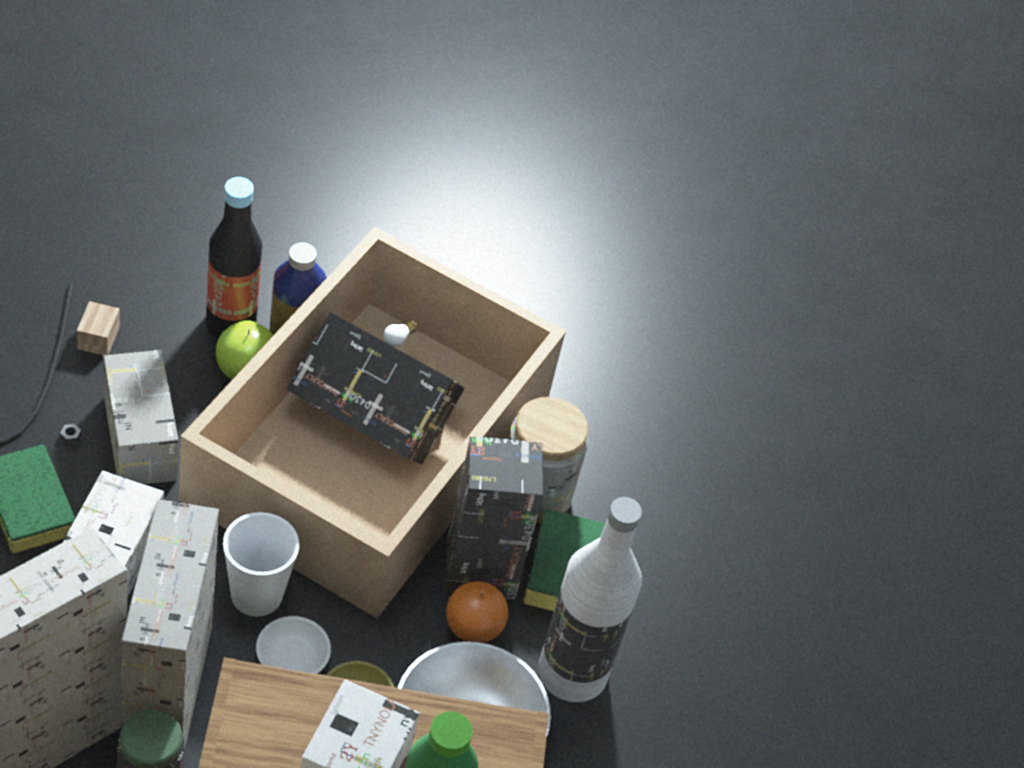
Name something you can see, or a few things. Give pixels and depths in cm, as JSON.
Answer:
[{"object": "bottle", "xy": [234, 262], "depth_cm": 228.0}]

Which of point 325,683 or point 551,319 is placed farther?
point 551,319

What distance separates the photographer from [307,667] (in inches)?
83.70

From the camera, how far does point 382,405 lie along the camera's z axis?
2.26 metres

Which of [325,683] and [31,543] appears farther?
[31,543]

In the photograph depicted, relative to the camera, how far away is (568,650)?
2083 mm

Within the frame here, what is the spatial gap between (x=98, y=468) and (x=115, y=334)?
0.19 metres

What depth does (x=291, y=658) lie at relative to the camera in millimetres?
2130

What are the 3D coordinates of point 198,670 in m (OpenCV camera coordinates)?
(-0.318, 0.290, 2.058)

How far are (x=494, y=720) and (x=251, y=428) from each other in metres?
0.74

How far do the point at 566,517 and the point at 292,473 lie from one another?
312 mm

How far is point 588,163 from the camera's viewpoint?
8.737 ft

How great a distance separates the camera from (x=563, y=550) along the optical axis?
2.23 metres

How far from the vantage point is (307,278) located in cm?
230.3

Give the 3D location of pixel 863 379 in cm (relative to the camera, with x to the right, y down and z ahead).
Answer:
(43.2, -0.6, 249.7)

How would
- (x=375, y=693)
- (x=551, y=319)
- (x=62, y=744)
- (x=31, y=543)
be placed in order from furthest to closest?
(x=551, y=319) > (x=31, y=543) > (x=62, y=744) > (x=375, y=693)

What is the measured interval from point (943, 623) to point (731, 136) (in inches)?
30.56

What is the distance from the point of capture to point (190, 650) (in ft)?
6.29
